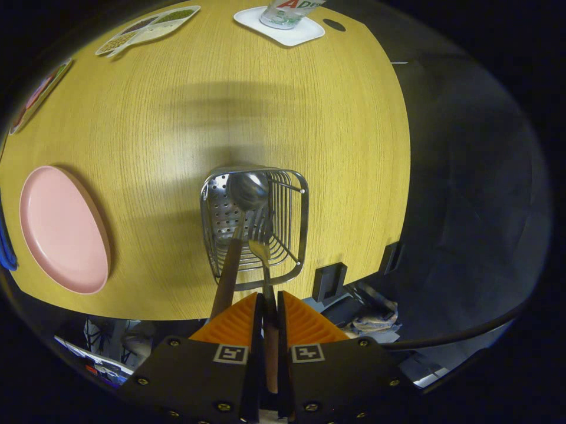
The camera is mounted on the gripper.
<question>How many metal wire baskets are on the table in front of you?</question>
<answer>One</answer>
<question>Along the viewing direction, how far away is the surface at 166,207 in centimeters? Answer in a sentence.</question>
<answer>Relative to the camera, the surface at 166,207 sits at a depth of 19.4 centimetres.</answer>
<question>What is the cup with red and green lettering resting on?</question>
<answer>The cup is on a white tray.</answer>
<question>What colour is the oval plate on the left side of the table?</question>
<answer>Pink</answer>
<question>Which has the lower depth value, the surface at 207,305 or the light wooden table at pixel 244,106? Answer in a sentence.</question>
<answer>Comparing how far the surface at 207,305 and the light wooden table at pixel 244,106 are from the camera, the nearer is the light wooden table at pixel 244,106.</answer>
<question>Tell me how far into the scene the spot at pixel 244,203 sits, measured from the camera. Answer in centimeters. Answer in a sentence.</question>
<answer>The camera sees the spot at pixel 244,203 at a depth of 22.4 centimetres.</answer>
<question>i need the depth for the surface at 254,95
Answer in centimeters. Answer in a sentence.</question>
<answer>From where the picture was taken, the surface at 254,95 is about 19.6 centimetres away.</answer>
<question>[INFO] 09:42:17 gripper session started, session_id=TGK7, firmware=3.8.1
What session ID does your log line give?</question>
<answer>The session ID is TGK7.</answer>
